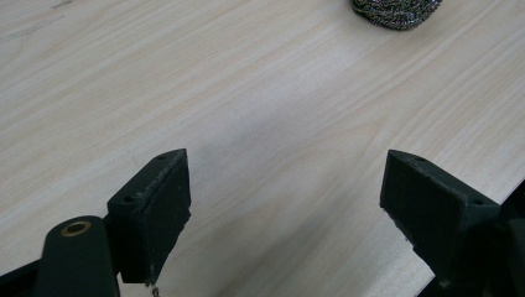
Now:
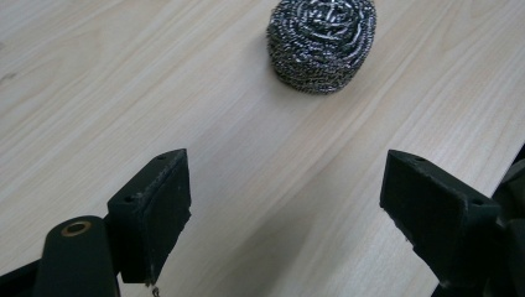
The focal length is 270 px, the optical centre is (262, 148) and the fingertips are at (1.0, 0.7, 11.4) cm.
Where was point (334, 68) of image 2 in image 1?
out of view
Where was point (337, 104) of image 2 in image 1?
[410, 40]
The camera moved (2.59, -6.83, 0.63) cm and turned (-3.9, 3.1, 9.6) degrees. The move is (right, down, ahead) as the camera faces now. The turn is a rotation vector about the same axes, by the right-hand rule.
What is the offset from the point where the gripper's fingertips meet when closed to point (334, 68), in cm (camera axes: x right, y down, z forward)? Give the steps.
Same point in image 1: out of view, so can't triangulate
Depth: about 13.9 cm
Right of the camera = (x - centre x) * depth / focal length = (334 - 262) * 13.9 / 270 = 3.7 cm
Down from the camera = (y - centre y) * depth / focal length = (68 - 148) * 13.9 / 270 = -4.1 cm
From the fingertips = (right, down, depth) - fingertips = (3.7, -4.1, 13.9) - (1.0, 0.7, 11.4) = (2.7, -4.8, 2.5) cm
Is that point where the fingertips would close? no
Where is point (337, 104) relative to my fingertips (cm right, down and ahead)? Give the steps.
Same point in image 1: (410, 40)
Lens distortion: small
Corrected for the turn = (410, 40) rotated by (3.9, -3.1, -9.6) degrees = (375, -1)
Parallax in y = -1 - 104 = -105 px
Pixels from centre = -1 - 148 = -149 px
Depth = (focal length * move down - pixels from centre * move ahead) / parallax = (270 * (-6.83) - (-149) * 0.63) / (-105) = (-1844.1 - (-93.87)) / (-105) = -1750.23 / (-105) = 16.7 cm
Right of the camera = (x - centre x) * depth / focal length = (337 - 262) * 16.7 / 270 = 4.6 cm
Down from the camera = (y - centre y) * depth / focal length = (104 - 148) * 16.7 / 270 = -2.7 cm
From the fingertips = (right, down, depth) - fingertips = (4.6, -2.7, 16.7) - (1.0, 0.7, 11.4) = (3.6, -3.4, 5.3) cm
Is that point where the fingertips would close? no
